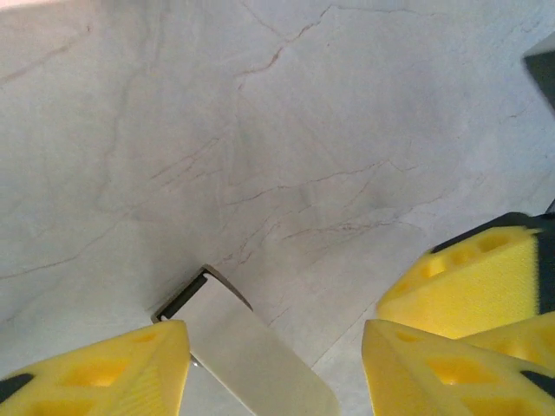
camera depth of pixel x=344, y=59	17.2cm
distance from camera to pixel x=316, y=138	16.5cm
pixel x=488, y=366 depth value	6.5cm
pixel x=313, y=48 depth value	16.0cm
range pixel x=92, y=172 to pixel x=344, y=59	13.0cm
